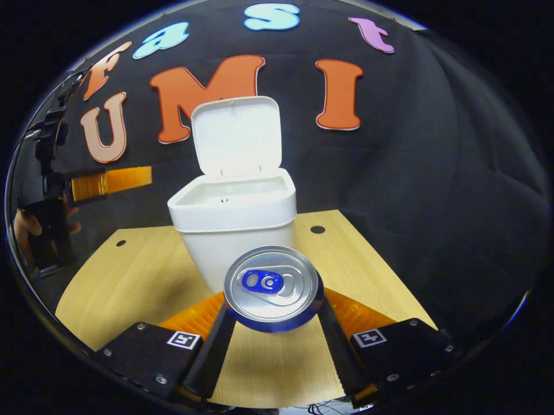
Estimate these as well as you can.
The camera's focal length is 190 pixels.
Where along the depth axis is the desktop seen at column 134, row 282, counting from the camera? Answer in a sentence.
The desktop seen at column 134, row 282 has a depth from the camera of 43.3 centimeters.

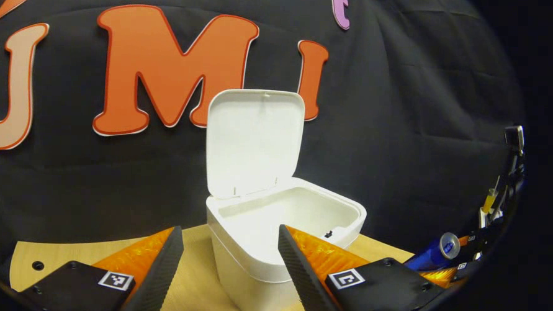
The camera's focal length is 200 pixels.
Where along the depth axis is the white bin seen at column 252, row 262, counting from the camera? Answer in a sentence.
The white bin seen at column 252, row 262 has a depth from the camera of 19.7 centimeters.

